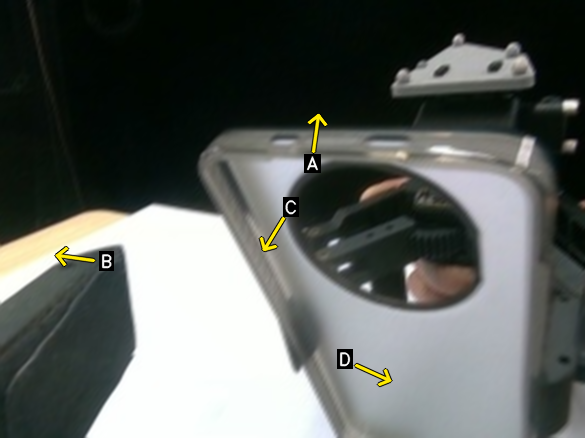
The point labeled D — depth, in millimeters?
166

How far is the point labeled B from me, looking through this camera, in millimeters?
494

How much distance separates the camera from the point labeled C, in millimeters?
142

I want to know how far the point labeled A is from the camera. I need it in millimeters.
1311

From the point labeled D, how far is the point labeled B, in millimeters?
432

